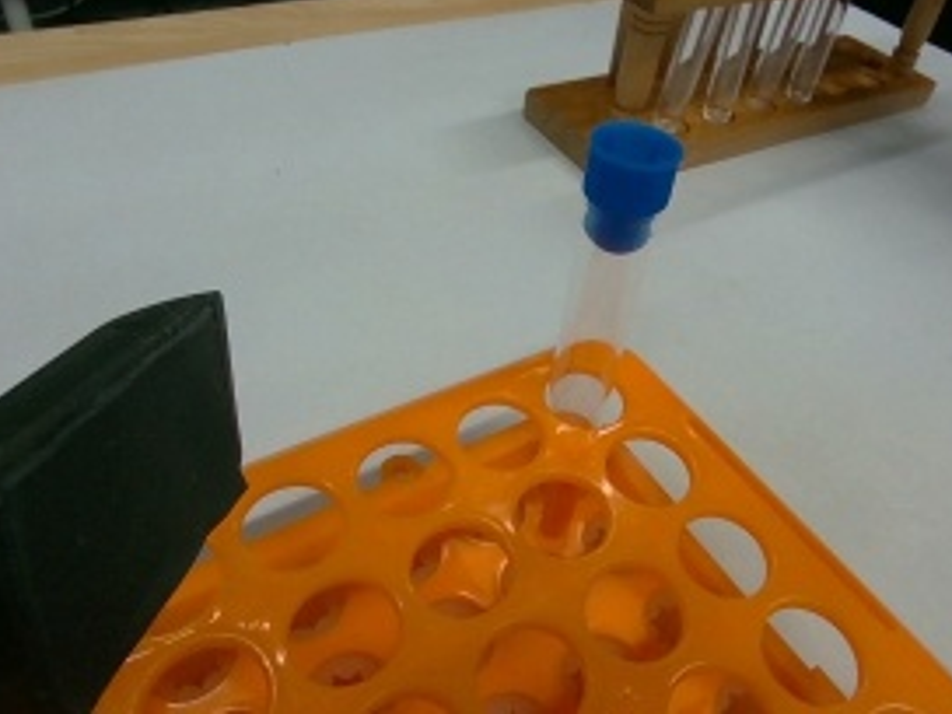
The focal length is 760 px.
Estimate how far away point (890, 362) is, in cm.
27.0
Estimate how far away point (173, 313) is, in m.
0.079
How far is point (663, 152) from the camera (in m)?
0.131
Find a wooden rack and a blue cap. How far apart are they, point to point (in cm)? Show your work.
Wooden rack: at (873, 85), depth ≈ 41.9 cm
Blue cap: at (635, 155), depth ≈ 12.9 cm
Difference in the image plane ≈ 19.3 cm
Depth difference = 41.9 - 12.9 = 29.0 cm
Total distance = √(difference in the image plane² + depth difference²) = √(19.3² + 29.0²) = 34.8 cm
